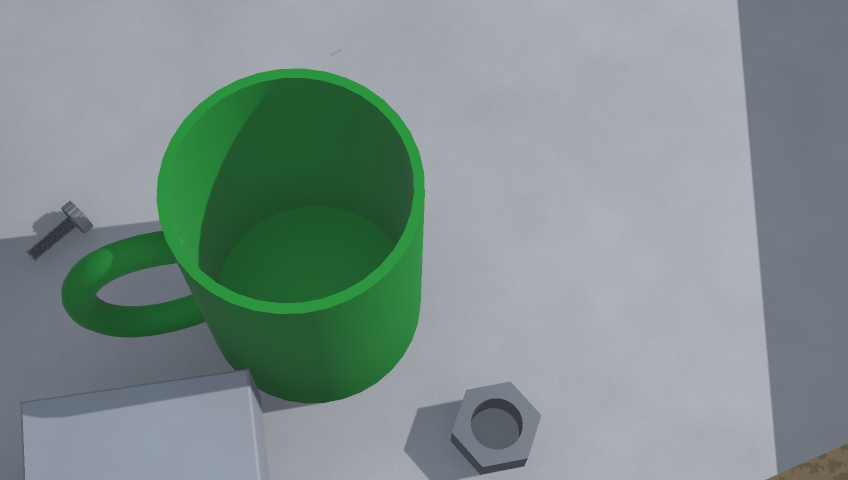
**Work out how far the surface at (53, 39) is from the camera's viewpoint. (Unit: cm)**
46.6 cm

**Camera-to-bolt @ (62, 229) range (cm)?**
43.1 cm

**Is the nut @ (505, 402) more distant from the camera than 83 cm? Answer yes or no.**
no

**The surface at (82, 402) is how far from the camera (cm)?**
38.0 cm

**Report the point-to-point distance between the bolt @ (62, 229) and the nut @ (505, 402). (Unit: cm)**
16.3 cm

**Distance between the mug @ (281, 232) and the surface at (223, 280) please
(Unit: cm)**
2.6 cm

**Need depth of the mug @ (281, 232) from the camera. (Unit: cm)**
43.5 cm

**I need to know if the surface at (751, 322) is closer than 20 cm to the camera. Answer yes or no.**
no

